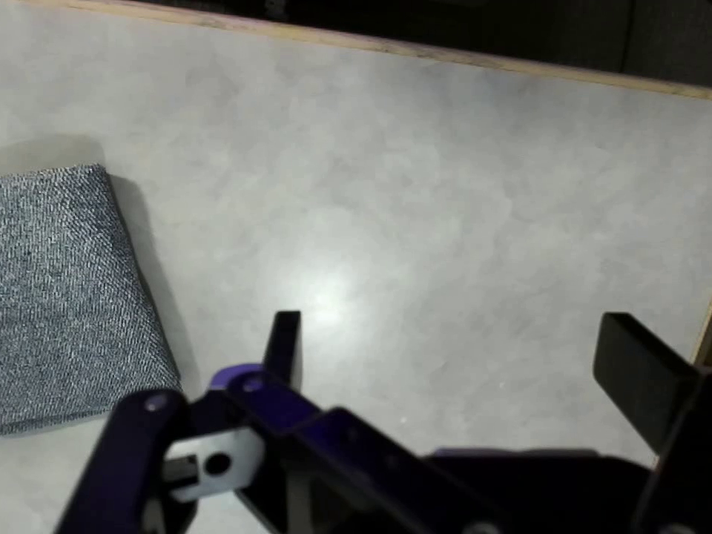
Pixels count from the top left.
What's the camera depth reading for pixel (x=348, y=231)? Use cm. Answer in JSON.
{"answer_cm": 55.3}
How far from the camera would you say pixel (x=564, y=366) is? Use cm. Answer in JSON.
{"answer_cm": 65.2}
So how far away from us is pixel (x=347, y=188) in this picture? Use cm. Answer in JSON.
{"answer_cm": 53.7}
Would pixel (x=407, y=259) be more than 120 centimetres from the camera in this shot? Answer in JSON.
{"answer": false}
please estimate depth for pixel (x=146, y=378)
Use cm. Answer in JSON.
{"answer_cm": 53.4}
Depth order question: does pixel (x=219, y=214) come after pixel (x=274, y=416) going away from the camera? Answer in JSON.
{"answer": true}
